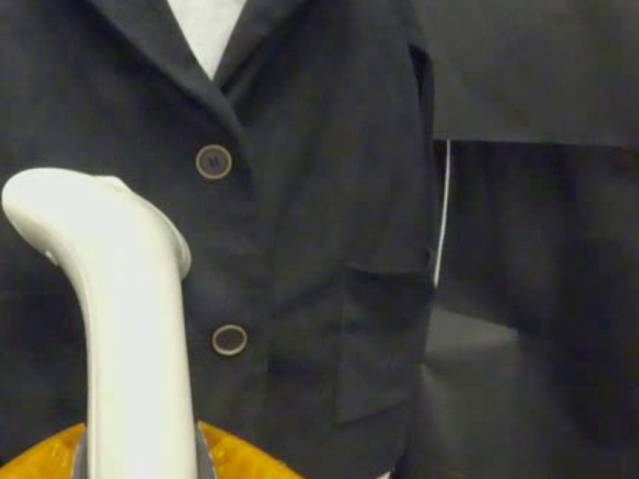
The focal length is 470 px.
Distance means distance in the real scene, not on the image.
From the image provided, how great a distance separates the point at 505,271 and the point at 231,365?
0.704 metres

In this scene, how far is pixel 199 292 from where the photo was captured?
0.278 m

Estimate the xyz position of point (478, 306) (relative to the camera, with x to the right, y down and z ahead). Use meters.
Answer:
(0.334, 0.148, 0.900)

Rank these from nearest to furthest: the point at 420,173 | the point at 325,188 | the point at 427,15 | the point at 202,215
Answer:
the point at 202,215 < the point at 325,188 < the point at 420,173 < the point at 427,15

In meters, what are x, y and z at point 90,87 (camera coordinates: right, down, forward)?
(-0.130, -0.107, 0.240)

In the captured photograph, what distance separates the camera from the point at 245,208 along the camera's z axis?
0.952 ft

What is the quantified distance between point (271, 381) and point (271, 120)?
204 millimetres

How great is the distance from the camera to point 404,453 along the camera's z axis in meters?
1.001

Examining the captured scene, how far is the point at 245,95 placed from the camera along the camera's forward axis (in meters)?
0.292

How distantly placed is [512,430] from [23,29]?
40.18 inches

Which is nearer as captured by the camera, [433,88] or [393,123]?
[393,123]

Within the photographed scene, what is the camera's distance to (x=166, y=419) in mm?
110

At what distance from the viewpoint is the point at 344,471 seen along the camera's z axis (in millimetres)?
351

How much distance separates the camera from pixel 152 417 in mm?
107

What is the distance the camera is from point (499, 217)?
854mm

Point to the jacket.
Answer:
[152,192]

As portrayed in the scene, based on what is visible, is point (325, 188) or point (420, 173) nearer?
point (325, 188)

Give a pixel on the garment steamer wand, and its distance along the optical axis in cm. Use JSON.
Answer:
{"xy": [129, 396], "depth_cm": 10.9}

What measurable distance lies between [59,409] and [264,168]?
8.66 inches
